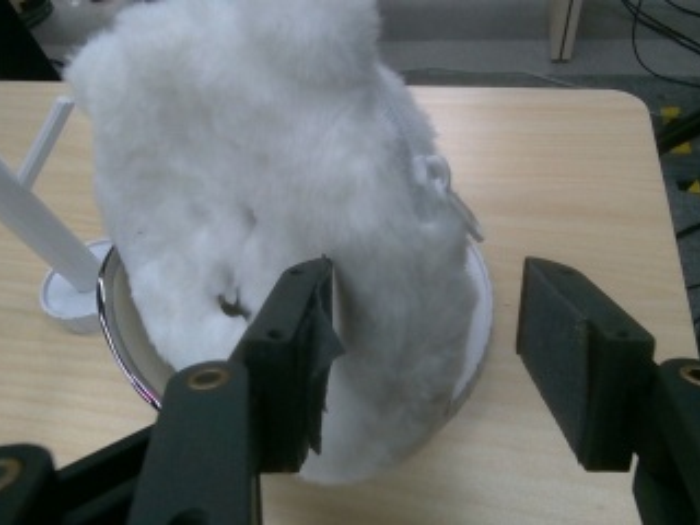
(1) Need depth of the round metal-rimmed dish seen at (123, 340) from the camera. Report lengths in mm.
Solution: 173
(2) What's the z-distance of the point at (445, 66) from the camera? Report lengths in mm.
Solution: 1490
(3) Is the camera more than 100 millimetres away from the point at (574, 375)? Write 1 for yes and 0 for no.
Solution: 0
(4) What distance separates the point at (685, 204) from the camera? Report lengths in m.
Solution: 1.077
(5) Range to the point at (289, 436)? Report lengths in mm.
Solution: 72
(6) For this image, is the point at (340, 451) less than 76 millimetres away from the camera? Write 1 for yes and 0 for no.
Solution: 0
